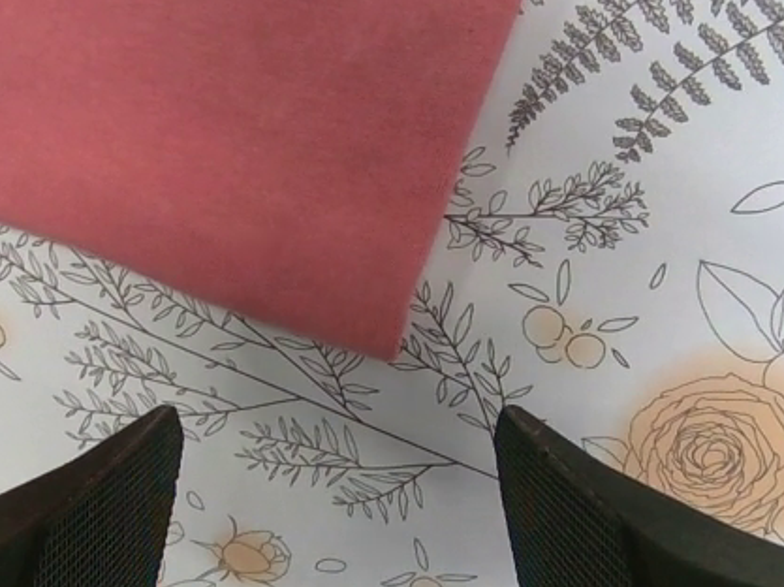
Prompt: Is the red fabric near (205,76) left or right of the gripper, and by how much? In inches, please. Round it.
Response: left by 1in

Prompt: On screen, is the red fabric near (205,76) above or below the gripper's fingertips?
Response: above

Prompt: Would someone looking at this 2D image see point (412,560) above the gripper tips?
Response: no

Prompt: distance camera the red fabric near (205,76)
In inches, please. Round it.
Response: 6in

